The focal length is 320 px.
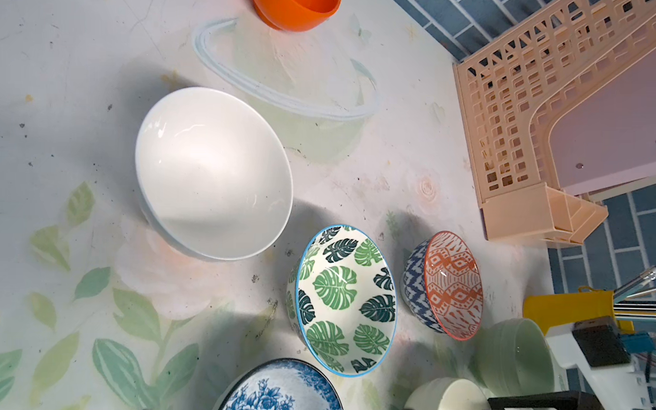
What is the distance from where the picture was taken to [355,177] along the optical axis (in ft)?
1.340

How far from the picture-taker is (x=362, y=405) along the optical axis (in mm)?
330

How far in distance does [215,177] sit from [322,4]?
238 mm

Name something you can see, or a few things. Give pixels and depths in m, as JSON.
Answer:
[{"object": "white bowl", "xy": [215, 170], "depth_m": 0.262}]

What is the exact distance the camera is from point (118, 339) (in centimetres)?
19.6

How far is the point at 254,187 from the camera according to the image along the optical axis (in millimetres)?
268

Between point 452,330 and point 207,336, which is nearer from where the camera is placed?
point 207,336

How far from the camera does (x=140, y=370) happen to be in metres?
0.200

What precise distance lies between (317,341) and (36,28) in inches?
12.74

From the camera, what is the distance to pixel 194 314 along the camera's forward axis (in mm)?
236

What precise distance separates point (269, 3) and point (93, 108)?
0.661 ft

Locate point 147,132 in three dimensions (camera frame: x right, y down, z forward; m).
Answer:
(-0.116, -0.044, 0.192)

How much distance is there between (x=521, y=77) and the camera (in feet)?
2.032

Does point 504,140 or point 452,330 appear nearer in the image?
point 452,330

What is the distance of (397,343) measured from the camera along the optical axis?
0.389 meters

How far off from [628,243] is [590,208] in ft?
0.394

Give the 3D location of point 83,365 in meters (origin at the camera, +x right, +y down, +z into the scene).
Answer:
(-0.160, 0.098, 0.179)

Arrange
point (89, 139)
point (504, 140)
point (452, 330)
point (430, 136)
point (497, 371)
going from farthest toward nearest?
point (504, 140), point (430, 136), point (497, 371), point (452, 330), point (89, 139)
